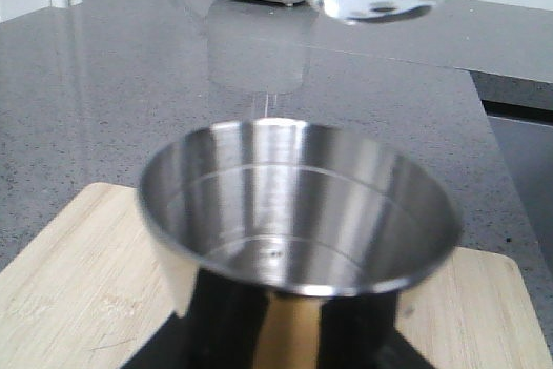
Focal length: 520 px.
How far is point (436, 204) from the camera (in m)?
0.079
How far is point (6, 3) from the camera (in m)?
0.706
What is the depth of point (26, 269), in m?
0.271
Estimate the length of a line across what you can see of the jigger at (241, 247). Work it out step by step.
True span ≈ 4.2 cm
Opposite edges: (141, 181), (384, 342)
Apparent span = √((384 − 141)² + (342 − 181)²) = 291 px
